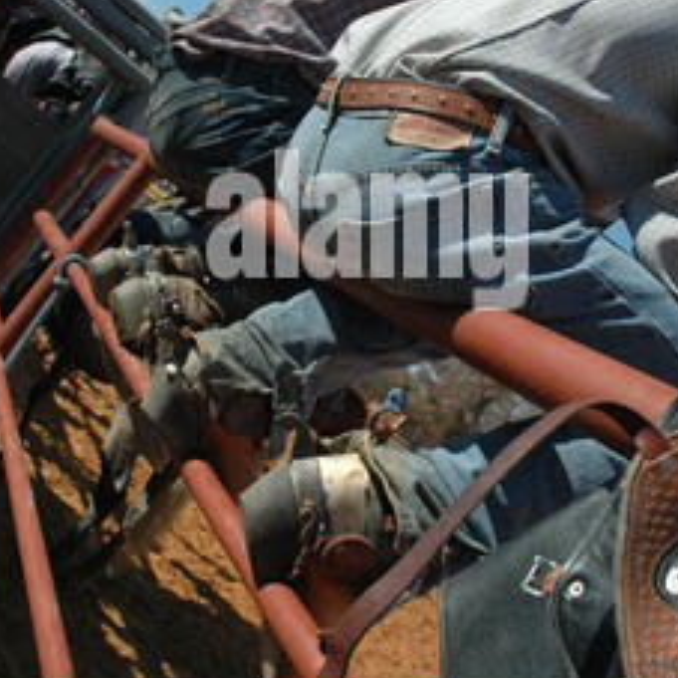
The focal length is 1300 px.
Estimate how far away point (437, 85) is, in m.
1.861
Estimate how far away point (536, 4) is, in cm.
182.9
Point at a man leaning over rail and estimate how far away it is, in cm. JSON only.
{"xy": [589, 156], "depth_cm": 186.5}
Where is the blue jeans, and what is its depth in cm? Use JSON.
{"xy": [542, 288], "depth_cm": 170.1}
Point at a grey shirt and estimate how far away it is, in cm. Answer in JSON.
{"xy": [637, 97], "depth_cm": 184.5}
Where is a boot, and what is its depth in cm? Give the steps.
Pixel: (318, 524)
Opposite edges: (243, 521), (392, 524)
Apparent size = √((392 - 243)² + (524 - 521)²) = 149 px
Real size ≈ 17.9 cm
Depth = focal length · real size / apparent size = 1300 · 17.9 / 149 = 156.2 cm
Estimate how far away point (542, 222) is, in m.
1.764
